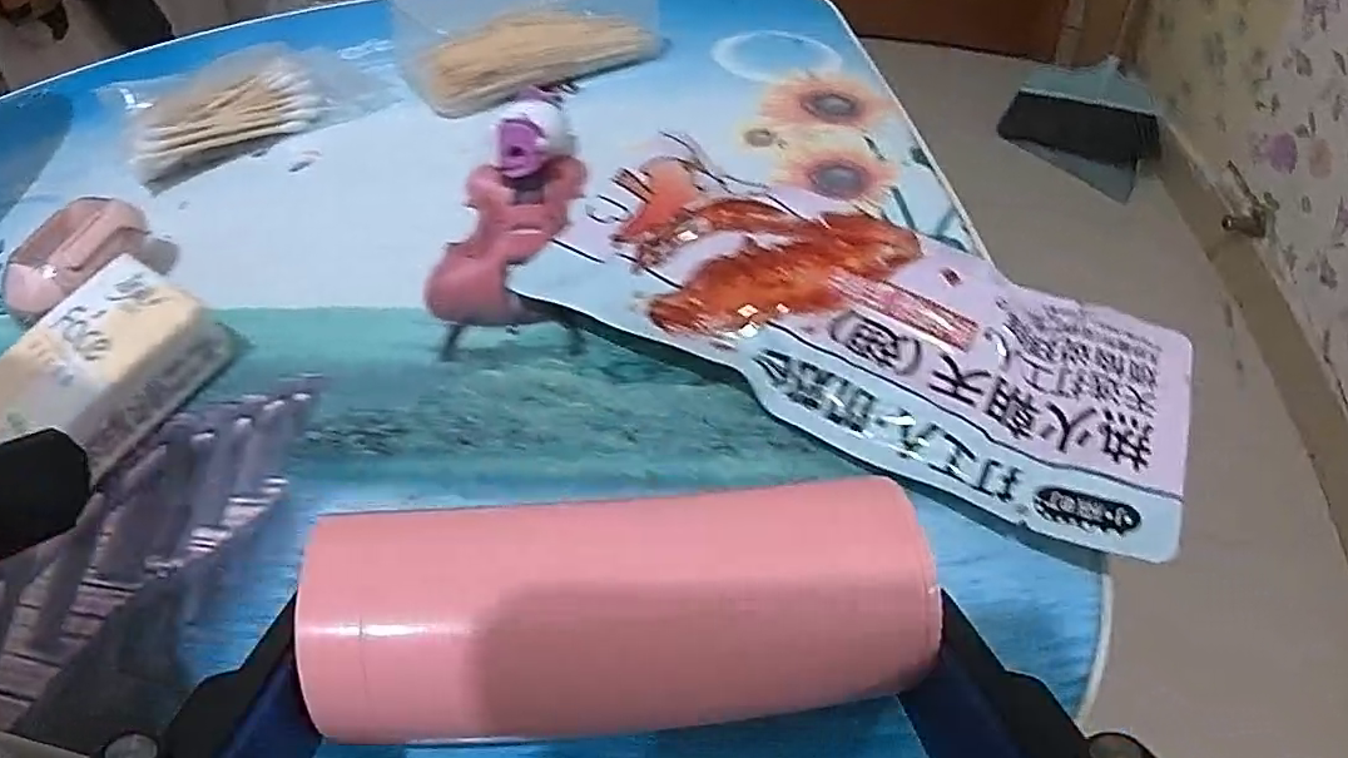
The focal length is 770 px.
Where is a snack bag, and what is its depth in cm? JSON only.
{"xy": [882, 338], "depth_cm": 16.0}
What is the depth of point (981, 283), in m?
0.16
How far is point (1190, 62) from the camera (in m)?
1.02
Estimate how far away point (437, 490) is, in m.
0.15
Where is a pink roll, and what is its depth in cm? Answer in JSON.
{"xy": [618, 613], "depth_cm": 9.4}
